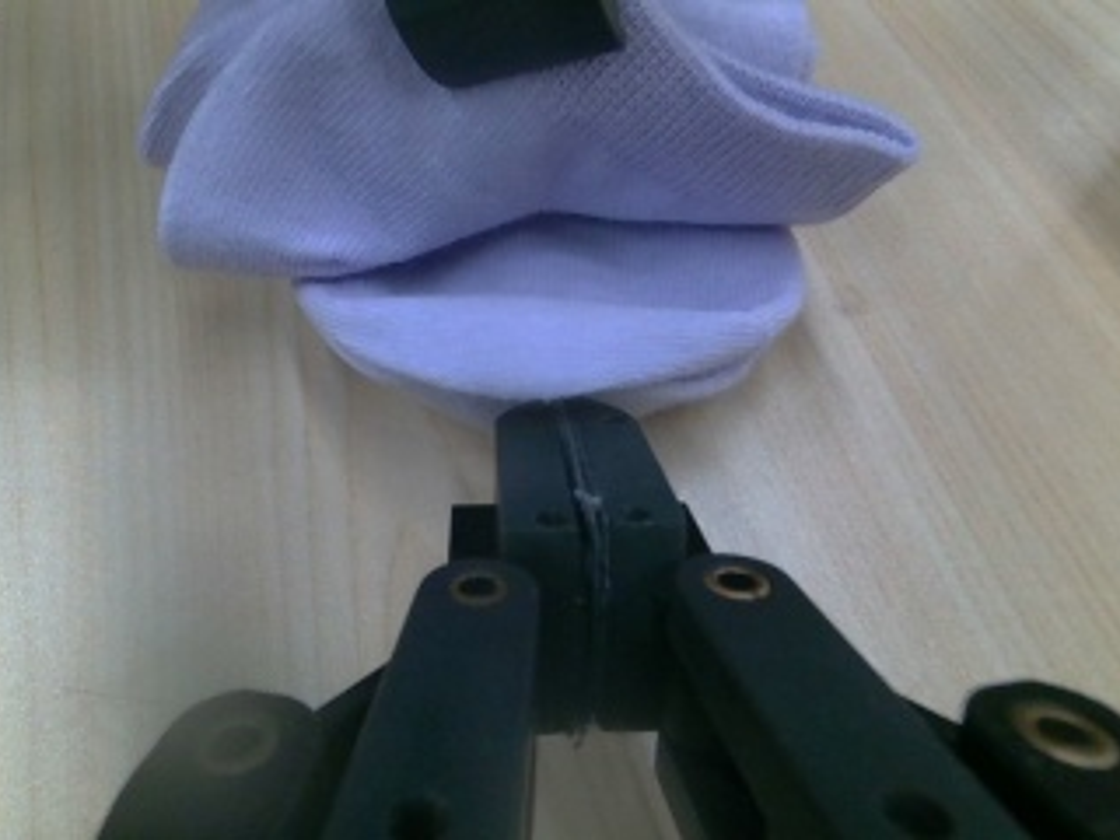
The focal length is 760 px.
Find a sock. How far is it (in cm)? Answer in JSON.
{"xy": [621, 313], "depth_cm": 9.8}
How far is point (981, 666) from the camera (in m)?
0.101
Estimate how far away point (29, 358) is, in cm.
13.4
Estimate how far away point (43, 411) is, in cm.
12.9
